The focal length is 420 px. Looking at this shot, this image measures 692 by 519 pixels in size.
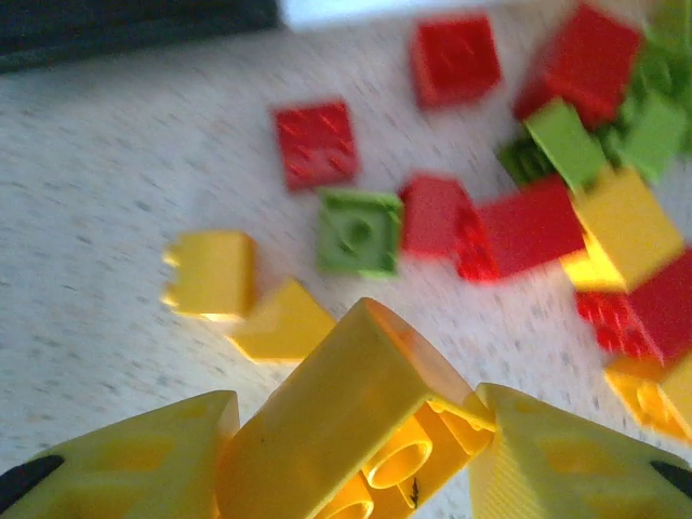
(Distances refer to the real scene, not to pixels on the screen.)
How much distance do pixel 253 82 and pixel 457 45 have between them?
89 millimetres

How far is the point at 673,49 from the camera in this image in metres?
0.181

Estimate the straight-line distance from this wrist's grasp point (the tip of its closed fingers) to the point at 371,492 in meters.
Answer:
0.016

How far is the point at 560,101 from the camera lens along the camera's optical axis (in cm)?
16.7

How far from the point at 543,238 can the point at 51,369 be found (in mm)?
204

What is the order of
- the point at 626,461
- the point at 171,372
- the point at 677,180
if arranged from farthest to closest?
the point at 677,180 → the point at 171,372 → the point at 626,461

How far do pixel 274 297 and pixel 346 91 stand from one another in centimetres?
10.1

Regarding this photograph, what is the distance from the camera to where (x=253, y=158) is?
184 millimetres

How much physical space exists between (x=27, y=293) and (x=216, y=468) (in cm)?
14.7

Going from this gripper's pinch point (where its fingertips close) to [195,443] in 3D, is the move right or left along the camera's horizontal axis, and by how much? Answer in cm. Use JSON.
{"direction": "left", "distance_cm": 2.6}

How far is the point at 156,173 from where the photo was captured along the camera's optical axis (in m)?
0.180

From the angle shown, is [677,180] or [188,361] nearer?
[188,361]

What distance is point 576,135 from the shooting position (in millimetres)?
165

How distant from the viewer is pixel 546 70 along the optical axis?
0.166 m

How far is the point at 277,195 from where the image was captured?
7.24 inches

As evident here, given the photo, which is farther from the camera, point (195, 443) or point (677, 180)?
point (677, 180)

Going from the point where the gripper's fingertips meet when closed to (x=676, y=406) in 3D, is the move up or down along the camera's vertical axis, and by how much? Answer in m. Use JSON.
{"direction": "down", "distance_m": 0.022}

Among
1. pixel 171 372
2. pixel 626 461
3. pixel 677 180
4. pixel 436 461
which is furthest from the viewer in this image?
pixel 677 180

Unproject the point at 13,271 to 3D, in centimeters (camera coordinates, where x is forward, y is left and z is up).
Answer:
(17.2, 13.8, -0.5)

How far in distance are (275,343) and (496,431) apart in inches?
3.62

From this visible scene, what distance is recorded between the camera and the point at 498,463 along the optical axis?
7.1 cm

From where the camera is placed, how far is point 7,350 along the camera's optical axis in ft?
0.558

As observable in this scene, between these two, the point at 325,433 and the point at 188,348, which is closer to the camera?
the point at 325,433

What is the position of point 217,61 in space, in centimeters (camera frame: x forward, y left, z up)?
(18.5, 5.7, 8.8)

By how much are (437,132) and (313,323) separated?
10.6 centimetres

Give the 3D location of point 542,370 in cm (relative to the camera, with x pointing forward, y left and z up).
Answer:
(18.9, -8.9, -5.0)

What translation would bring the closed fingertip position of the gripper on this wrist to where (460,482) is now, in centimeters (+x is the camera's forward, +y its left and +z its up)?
(9.0, -4.9, -6.4)
